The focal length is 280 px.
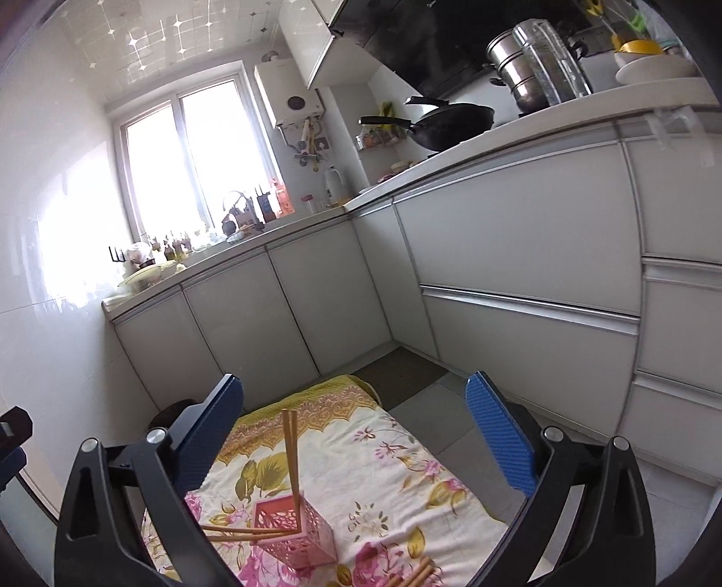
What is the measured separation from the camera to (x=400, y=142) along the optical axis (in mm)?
1444

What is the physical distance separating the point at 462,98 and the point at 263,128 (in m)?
1.263

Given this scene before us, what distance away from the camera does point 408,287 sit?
1038mm

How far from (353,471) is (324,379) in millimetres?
883

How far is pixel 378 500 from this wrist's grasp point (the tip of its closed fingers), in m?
0.341

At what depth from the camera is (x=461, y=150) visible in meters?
0.506

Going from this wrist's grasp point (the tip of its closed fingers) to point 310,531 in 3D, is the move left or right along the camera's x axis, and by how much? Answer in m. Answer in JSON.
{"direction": "left", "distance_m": 0.055}

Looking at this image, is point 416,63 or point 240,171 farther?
point 240,171

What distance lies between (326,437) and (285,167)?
1611mm

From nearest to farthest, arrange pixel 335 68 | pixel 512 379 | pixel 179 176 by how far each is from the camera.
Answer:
pixel 512 379 → pixel 335 68 → pixel 179 176

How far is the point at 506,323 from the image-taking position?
64.1 centimetres

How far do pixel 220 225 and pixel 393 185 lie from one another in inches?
50.17

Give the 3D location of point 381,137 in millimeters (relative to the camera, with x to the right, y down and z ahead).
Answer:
(139, -910, 1378)

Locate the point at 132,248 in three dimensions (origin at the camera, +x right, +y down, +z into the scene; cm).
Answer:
(-136.1, -31.0, 127.0)

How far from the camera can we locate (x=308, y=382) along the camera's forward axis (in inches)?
49.37

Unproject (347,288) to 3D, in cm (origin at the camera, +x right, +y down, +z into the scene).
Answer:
(-4.2, -4.7, 127.3)

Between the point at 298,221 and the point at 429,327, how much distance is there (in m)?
0.693

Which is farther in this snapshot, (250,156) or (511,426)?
(250,156)

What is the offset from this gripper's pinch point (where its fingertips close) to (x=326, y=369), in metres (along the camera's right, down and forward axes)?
(-0.140, 0.296, 1.154)

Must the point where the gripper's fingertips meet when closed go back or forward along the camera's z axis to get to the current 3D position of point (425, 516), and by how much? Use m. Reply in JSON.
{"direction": "forward", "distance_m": 0.151}

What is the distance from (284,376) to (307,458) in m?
0.765

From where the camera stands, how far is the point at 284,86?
53.11 inches

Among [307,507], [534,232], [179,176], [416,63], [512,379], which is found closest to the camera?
[307,507]

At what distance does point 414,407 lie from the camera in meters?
0.973

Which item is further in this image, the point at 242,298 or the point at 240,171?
the point at 240,171

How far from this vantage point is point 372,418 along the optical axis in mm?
538

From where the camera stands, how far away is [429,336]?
3.414ft
